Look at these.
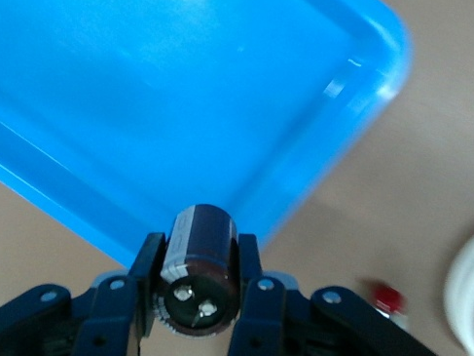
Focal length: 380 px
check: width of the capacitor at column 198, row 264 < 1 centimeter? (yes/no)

no

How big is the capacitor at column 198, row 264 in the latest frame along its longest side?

approx. 4.9 centimeters

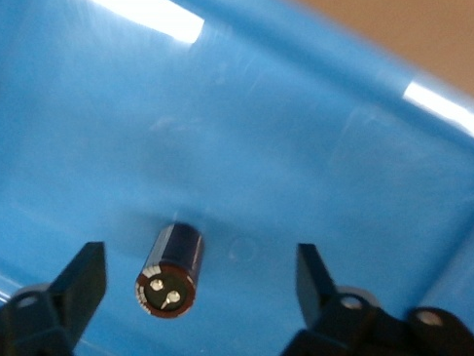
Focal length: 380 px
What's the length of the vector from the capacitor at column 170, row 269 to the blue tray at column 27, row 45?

approx. 14.2 centimeters

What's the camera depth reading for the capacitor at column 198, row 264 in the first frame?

approx. 12.3 centimeters

